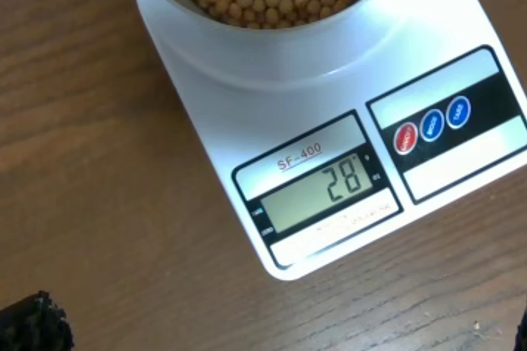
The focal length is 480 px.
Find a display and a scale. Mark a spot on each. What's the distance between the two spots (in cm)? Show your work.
Display: at (338, 182), depth: about 23.2 cm
Scale: at (360, 123), depth: about 23.2 cm
Gap in the image plane: about 3.0 cm
Depth gap = 23.2 - 23.2 = 0.0 cm
Total distance = sqrt(gap in the image plane^2 + depth gap^2) = sqrt(3.0^2 + 0.0^2) = 3.0 cm
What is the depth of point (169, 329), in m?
0.245
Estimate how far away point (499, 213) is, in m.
0.245
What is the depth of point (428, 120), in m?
0.232
